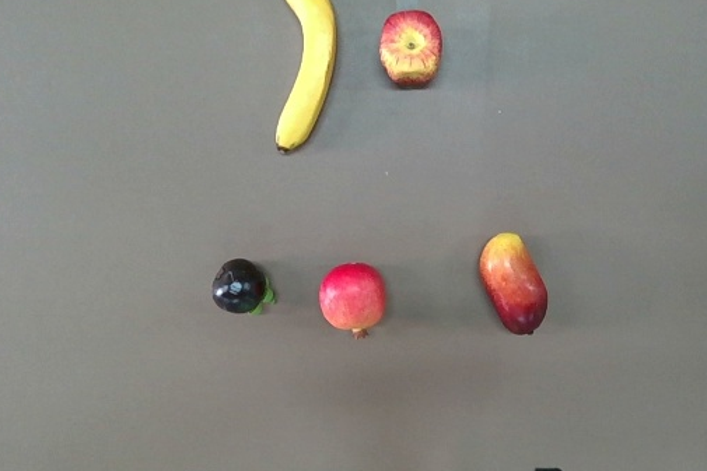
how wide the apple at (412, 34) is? 0.063 m.
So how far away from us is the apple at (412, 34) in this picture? 0.548 m.
